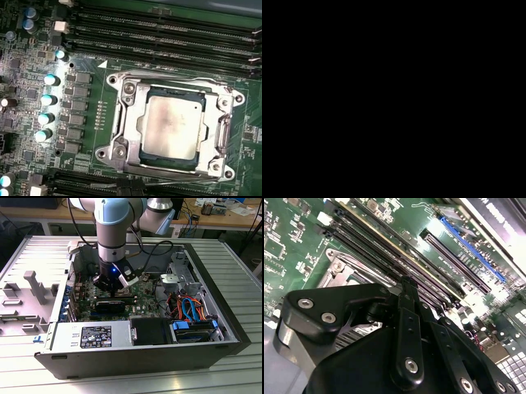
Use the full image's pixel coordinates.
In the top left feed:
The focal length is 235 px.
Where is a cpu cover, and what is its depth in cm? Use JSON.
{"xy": [129, 116], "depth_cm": 16.7}
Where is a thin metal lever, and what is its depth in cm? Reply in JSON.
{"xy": [165, 183], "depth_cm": 17.0}
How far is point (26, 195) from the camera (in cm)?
17.3
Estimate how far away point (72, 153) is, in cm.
17.4
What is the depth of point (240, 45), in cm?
17.0
